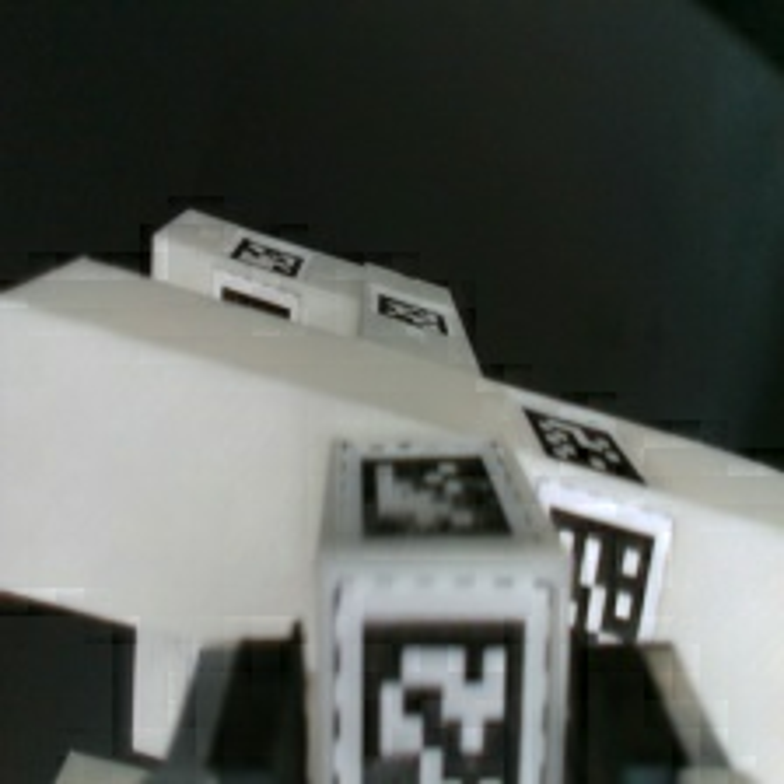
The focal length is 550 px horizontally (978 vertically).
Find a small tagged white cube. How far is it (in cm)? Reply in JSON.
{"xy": [446, 582], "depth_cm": 6.4}
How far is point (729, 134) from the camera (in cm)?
18.7
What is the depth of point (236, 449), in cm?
9.7
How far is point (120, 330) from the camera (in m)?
0.10
